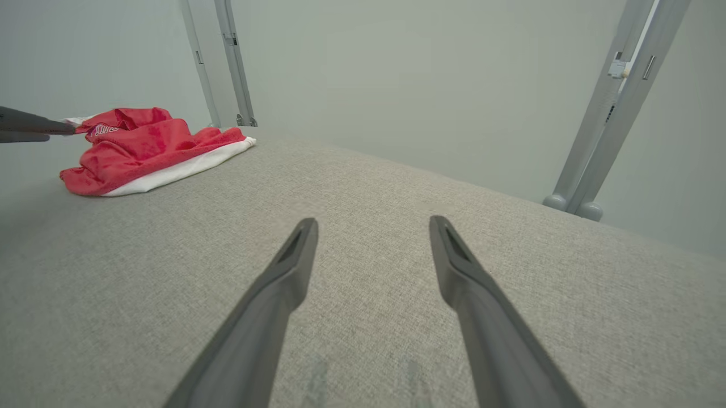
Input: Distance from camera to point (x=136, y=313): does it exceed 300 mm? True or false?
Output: False
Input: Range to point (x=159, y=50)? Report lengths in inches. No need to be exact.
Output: I'd estimate 30 in.
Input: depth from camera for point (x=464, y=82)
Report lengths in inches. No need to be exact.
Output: I'd say 22 in.
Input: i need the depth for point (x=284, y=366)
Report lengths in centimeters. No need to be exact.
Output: Approximately 15 cm.
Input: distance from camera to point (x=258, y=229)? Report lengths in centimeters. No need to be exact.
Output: 25 cm.
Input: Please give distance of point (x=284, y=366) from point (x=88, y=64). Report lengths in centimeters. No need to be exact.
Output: Around 88 cm.
